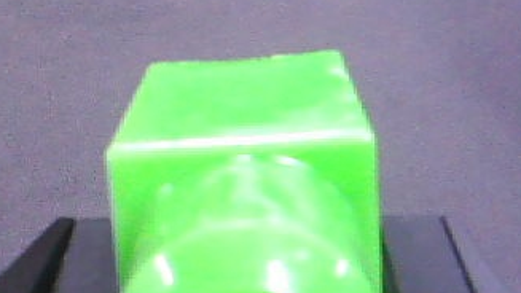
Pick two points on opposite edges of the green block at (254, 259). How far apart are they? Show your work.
Actual span: about 3.1 cm
Endpoints: (118, 266), (379, 253)
Span in pixels = sqrt((379 - 118)^2 + (266 - 253)^2) = 261 px
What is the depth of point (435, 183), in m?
0.540
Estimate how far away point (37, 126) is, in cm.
56.8
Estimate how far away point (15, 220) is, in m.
0.514
